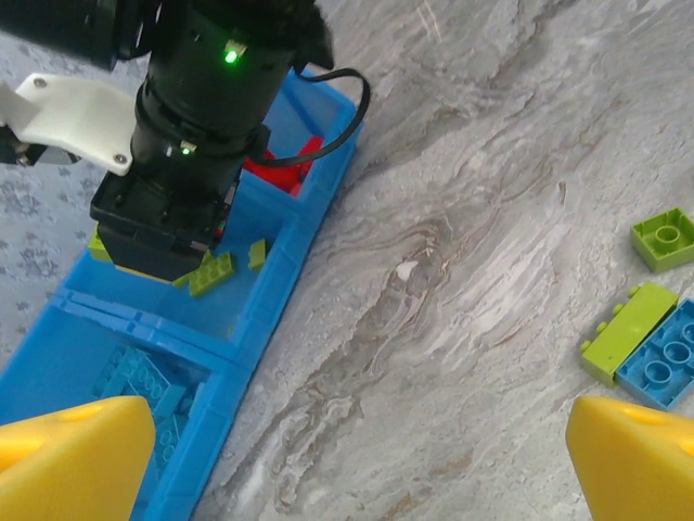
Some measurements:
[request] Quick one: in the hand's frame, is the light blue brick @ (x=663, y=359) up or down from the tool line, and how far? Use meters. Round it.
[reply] Down 0.09 m
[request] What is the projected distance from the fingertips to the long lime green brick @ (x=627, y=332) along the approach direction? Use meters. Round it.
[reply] 0.14 m
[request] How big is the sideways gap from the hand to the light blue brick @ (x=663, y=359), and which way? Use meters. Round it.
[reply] Right 0.18 m
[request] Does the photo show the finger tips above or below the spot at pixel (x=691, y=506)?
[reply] Above
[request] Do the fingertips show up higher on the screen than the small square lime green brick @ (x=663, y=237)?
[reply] No
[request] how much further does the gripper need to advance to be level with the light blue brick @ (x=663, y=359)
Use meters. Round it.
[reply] 0.13 m
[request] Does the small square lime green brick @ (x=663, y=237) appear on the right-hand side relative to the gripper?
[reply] Yes
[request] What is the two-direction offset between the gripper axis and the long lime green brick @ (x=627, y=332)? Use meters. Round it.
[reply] Right 0.16 m and down 0.08 m
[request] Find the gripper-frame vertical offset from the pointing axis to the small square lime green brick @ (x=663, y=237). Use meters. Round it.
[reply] Down 0.04 m
